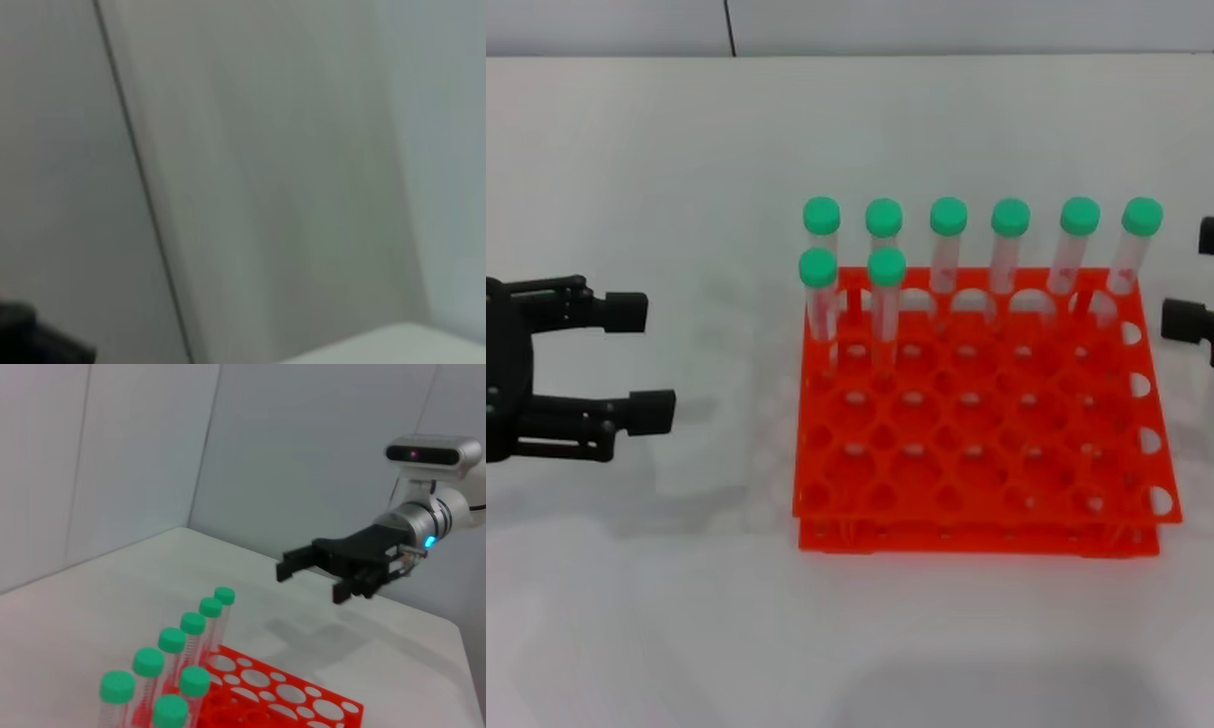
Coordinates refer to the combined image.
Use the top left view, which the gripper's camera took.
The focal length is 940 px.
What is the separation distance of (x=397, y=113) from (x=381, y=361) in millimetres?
224

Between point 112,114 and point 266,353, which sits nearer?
point 266,353

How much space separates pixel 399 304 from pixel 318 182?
8.25 inches

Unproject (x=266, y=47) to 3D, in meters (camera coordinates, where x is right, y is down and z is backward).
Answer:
(0.033, -0.183, -1.303)

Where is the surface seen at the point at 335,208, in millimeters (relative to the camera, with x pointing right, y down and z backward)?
(121, 35, -1241)

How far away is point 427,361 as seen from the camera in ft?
2.667

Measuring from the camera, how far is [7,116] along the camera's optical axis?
5.882ft

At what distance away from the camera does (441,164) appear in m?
0.794

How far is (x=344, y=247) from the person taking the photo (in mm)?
1245

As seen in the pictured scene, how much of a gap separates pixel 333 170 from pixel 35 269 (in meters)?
0.791

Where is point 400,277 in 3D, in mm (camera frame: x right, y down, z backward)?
(192, 116, -1139)

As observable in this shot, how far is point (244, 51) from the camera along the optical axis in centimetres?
136.0

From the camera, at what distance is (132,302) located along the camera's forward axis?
6.103 feet

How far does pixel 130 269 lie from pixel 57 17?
0.487 metres

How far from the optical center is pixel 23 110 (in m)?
1.800

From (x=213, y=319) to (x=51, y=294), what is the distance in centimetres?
31.7

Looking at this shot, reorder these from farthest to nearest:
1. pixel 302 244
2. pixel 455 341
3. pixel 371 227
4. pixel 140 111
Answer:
pixel 140 111 > pixel 302 244 > pixel 371 227 > pixel 455 341

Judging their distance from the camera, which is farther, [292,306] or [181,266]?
[181,266]

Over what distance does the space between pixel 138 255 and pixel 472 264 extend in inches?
45.08

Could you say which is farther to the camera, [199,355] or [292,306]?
[199,355]

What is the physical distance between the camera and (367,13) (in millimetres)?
837

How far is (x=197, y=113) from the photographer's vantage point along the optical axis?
1.555m

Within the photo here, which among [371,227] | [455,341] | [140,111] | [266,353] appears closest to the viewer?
[455,341]
